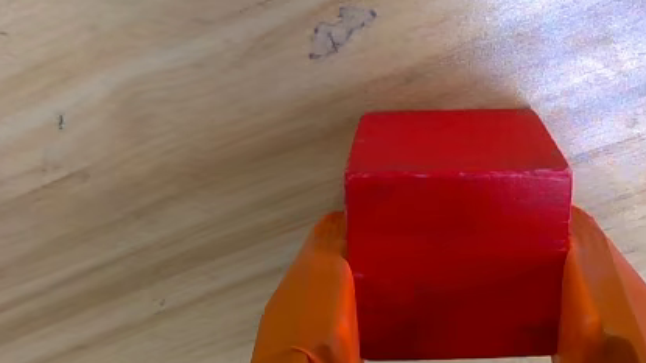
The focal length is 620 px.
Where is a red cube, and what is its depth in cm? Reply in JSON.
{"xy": [456, 197], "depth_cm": 10.5}
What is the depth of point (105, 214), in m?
0.155
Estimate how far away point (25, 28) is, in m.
0.138
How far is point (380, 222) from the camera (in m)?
0.108
